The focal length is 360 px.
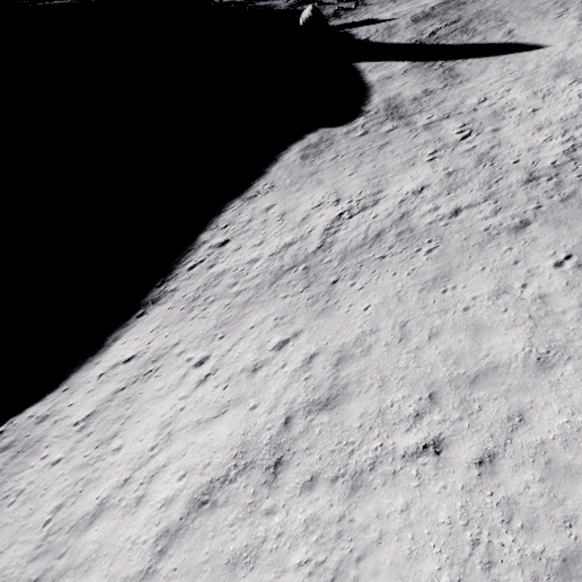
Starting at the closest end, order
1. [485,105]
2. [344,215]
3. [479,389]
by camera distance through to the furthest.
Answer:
[479,389]
[344,215]
[485,105]

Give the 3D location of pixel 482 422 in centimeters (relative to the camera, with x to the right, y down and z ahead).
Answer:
(461, 317, 886)

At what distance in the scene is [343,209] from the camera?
19532 millimetres

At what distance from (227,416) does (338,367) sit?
3993 millimetres

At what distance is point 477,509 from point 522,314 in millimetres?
5889

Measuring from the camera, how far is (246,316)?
50.9 feet

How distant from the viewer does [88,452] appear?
1258 cm

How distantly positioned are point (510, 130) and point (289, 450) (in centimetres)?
2170

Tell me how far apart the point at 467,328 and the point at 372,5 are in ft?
282

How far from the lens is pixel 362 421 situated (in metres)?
9.97

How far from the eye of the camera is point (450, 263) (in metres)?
13.6

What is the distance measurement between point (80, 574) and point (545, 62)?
40.1 metres

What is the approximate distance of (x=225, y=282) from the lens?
714 inches

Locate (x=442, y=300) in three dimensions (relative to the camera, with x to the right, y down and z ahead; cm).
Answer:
(511, 31, 1233)

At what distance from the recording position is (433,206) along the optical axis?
1702 cm

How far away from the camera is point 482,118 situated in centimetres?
2365

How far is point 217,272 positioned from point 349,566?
14.3m

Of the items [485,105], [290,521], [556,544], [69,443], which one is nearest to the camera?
[556,544]

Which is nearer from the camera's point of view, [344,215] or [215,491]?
[215,491]

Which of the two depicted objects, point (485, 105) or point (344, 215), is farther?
point (485, 105)

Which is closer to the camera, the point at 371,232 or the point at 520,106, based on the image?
the point at 371,232

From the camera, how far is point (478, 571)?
6.81 m

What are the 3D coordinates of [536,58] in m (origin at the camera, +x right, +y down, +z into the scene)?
(19.61, -18.68, 29.36)
